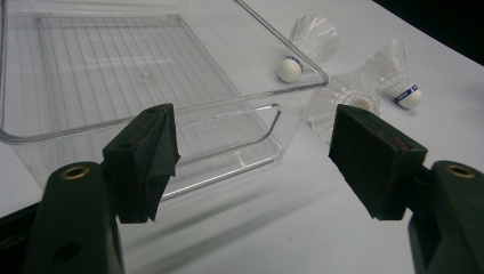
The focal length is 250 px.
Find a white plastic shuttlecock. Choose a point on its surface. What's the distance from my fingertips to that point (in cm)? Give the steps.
Where the fingertips would meet: at (253, 126), depth ≈ 10.8 cm
White plastic shuttlecock: at (385, 67), depth ≈ 28.8 cm
Forward = object depth - fingertip depth = 28.8 - 10.8 = 18.0 cm
Right of the fingertips ≈ 16.2 cm
Down from the fingertips ≈ -7.7 cm
Total distance = √(forward² + right² + down²) = √(18.0² + 16.2² + (-7.7)²) = 25.4 cm
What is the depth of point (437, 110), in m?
0.32
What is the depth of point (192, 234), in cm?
14.4
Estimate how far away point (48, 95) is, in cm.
18.9
